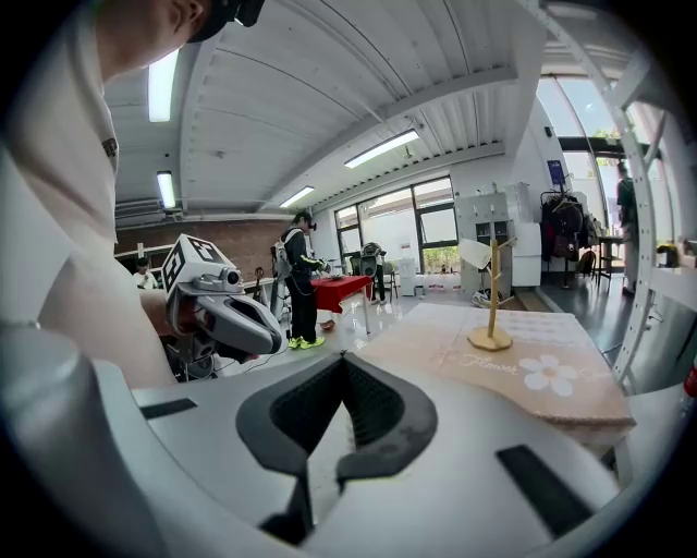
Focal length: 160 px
Which one is closer to the lens, the spot at pixel (260,253) or the spot at pixel (328,253), in this image? Answer: The spot at pixel (260,253)
Estimate the distance that separates the spot at pixel (318,298) and the spot at pixel (342,280). Use metres. Answer: 0.36 meters
Locate a person with one point. Answer: (296,282)
